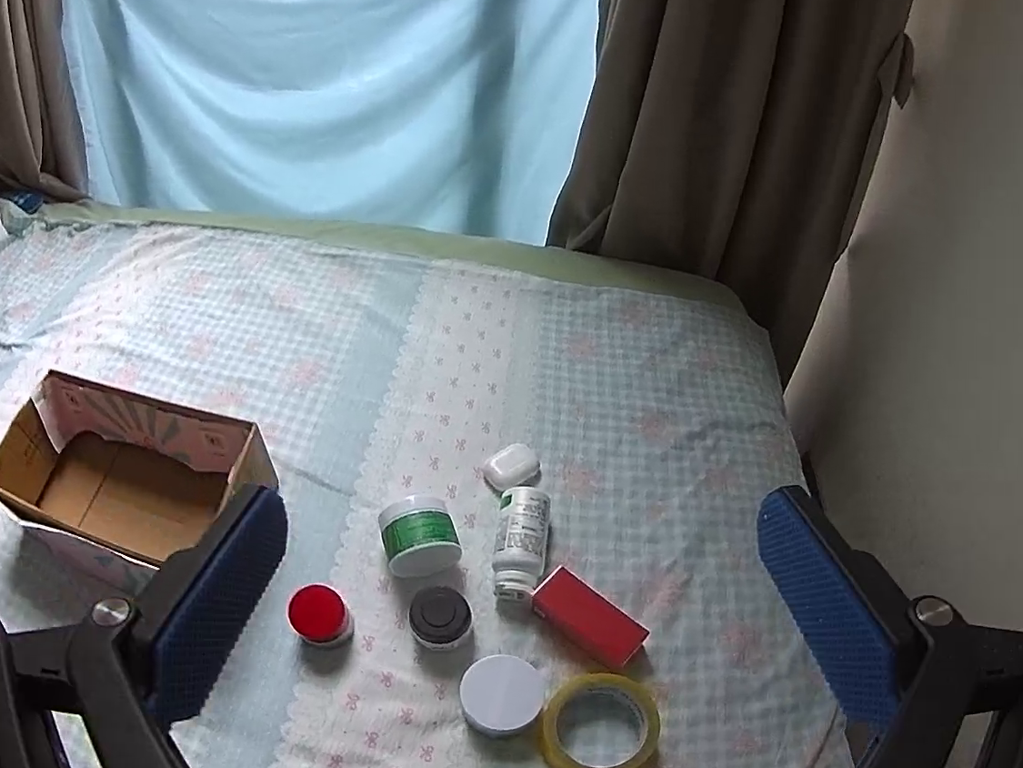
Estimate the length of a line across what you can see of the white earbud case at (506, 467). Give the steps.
Physical size ≈ 6.1 cm
Edge pixels: (482, 475), (537, 459)
Size in the image = √((537 − 482)² + (475 − 459)²) = 57 px
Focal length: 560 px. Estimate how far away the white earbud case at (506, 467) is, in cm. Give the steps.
Depth = focal length × physical size ÷ size in the image = 560 × 6.1 ÷ 57 = 59.9 cm
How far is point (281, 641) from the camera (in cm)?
42.2
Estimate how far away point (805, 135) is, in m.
0.76
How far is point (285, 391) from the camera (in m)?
0.64
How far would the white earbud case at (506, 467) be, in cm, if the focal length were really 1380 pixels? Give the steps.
Depth = focal length × physical size ÷ size in the image = 1380 × 6.1 ÷ 57 = 147.7 cm
